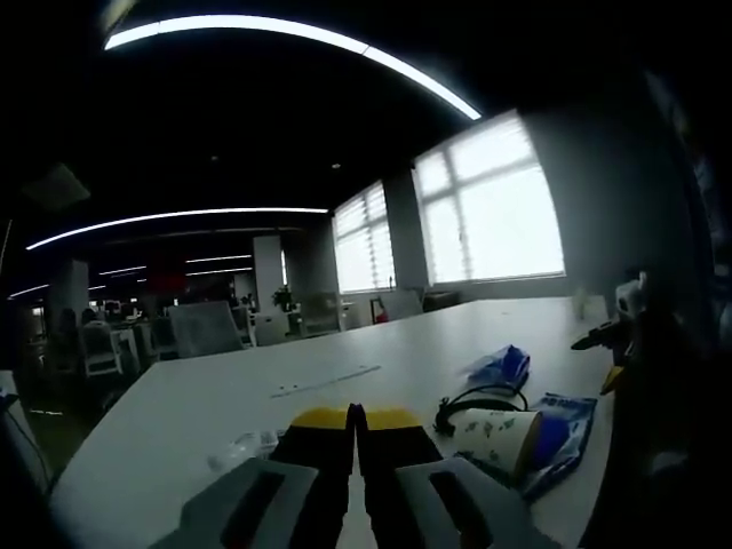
Q: In terms of depth, which comes first from the camera: the spot at (388, 373) or the spot at (193, 260)?
A: The spot at (388, 373).
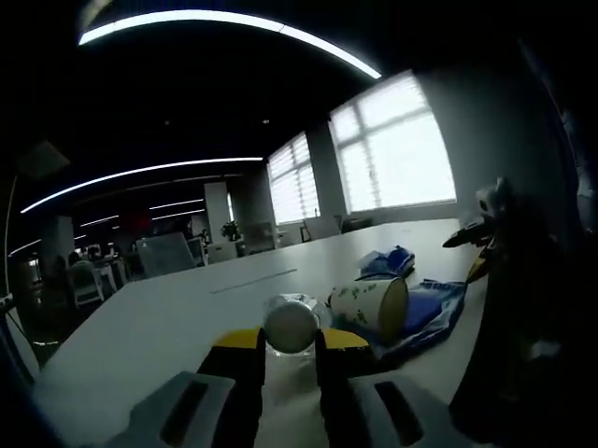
Q: In terms of depth, which comes first from the camera: the spot at (233, 174) or the spot at (271, 326)?
A: The spot at (271, 326).
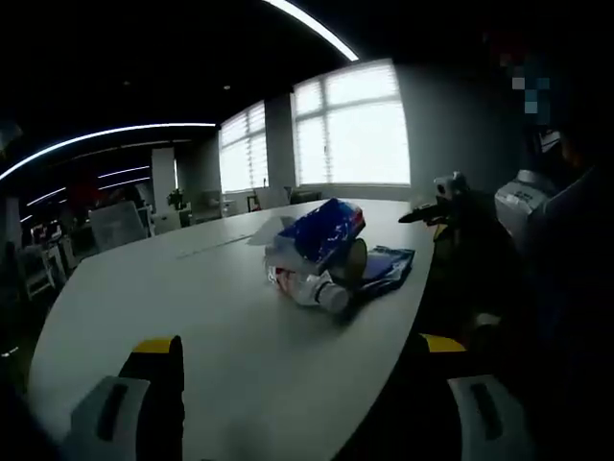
Q: In terms of depth, which comes first from the camera: the spot at (230, 266) or the spot at (306, 375)?
A: The spot at (306, 375).
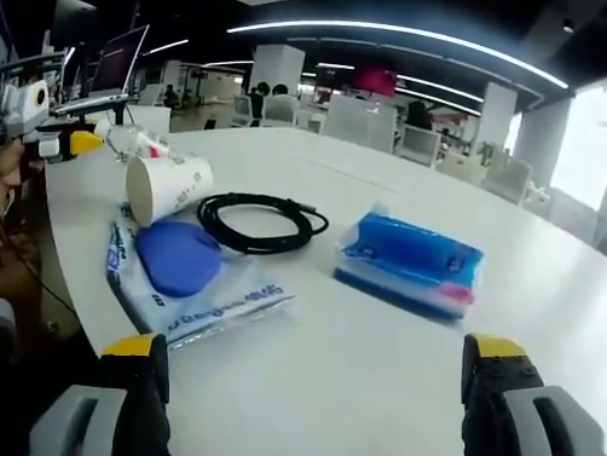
Q: In terms of depth, which comes first from the camera: the spot at (519, 189) or the spot at (139, 246)?
A: The spot at (139, 246).
